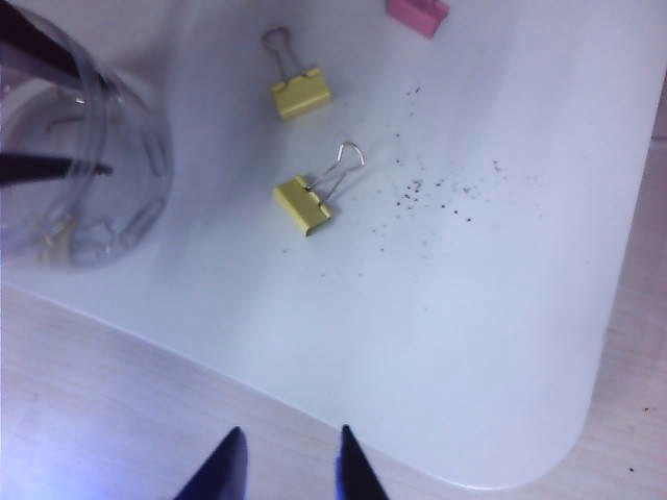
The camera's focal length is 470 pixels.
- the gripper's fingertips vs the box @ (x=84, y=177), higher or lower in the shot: lower
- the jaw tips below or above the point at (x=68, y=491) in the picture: above
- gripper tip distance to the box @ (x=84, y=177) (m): 0.197
